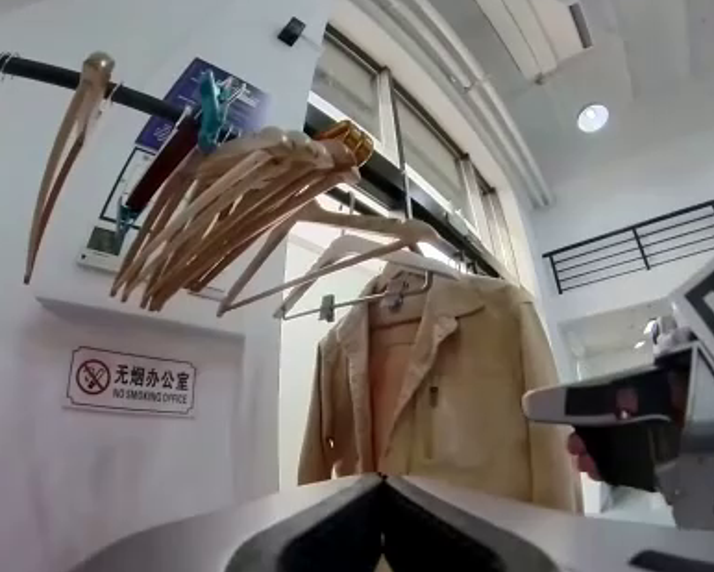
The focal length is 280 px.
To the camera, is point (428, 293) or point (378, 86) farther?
point (378, 86)

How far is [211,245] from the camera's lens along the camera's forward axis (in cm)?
28.8

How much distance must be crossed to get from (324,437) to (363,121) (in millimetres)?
2734

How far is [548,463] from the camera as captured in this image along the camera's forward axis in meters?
0.258

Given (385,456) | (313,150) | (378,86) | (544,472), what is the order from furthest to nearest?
1. (378,86)
2. (385,456)
3. (544,472)
4. (313,150)

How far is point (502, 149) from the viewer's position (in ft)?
12.086

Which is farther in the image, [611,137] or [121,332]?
[611,137]

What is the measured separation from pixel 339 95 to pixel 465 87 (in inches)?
71.63

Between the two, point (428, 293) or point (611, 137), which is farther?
point (611, 137)

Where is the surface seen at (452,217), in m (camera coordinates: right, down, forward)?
(0.797, -0.599, 2.313)

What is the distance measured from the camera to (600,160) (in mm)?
3475

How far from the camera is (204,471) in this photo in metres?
0.461

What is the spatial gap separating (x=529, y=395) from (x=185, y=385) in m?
0.607

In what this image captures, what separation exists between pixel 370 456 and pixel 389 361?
176mm

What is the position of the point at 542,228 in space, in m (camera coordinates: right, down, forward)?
(2.935, -1.017, 3.984)

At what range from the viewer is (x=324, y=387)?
57.9cm

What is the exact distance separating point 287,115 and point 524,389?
3.687ft

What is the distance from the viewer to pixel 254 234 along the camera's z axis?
0.902ft

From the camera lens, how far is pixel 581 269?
338.5 centimetres

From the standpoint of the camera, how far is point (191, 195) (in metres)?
0.361

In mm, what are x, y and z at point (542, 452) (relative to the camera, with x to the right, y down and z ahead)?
(236, 204, 269)

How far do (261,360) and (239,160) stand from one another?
1.662ft

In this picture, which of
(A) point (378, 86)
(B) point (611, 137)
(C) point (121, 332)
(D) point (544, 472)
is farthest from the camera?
(B) point (611, 137)
